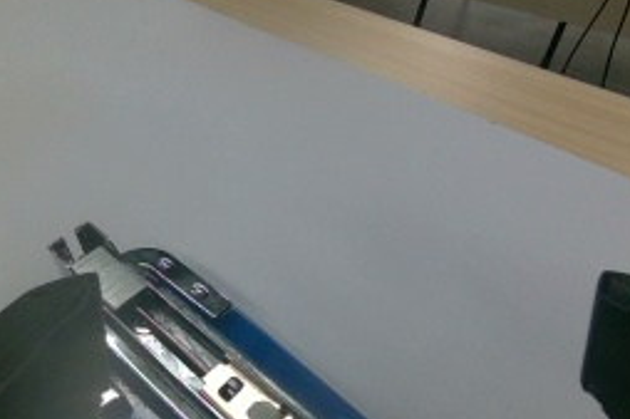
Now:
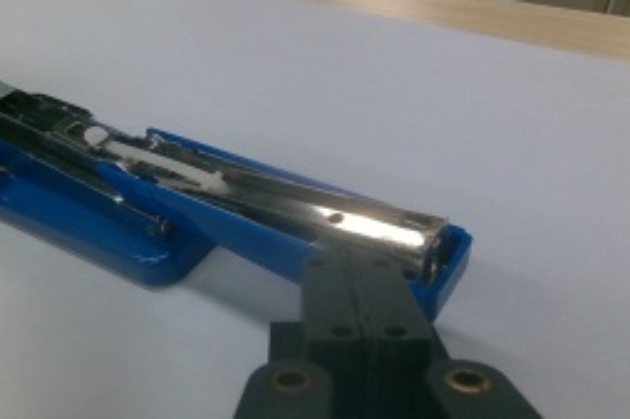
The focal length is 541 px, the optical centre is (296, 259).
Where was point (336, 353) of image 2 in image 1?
out of view
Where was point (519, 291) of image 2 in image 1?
out of view
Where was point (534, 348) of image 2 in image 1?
out of view
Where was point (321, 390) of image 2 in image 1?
on the gripper
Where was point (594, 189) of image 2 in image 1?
out of view
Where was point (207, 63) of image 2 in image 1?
[359, 202]
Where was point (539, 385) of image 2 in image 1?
out of view
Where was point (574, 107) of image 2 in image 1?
out of view
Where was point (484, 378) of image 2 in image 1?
on the gripper
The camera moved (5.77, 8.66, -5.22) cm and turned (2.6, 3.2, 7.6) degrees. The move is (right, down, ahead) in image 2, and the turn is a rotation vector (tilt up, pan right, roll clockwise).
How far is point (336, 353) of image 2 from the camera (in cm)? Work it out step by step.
In image 1: out of view, so can't triangulate
Depth by eye ≈ 7.5 cm
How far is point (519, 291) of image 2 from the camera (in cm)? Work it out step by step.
In image 1: out of view, so can't triangulate
Depth by eye ≈ 16.1 cm
